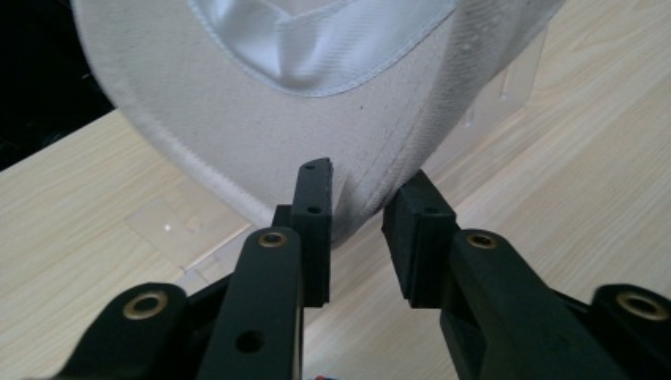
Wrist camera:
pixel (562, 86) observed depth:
29 centimeters
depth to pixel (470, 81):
8 centimeters
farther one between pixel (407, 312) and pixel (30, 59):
pixel (30, 59)
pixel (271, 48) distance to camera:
17 centimeters
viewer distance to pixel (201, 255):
25 centimeters
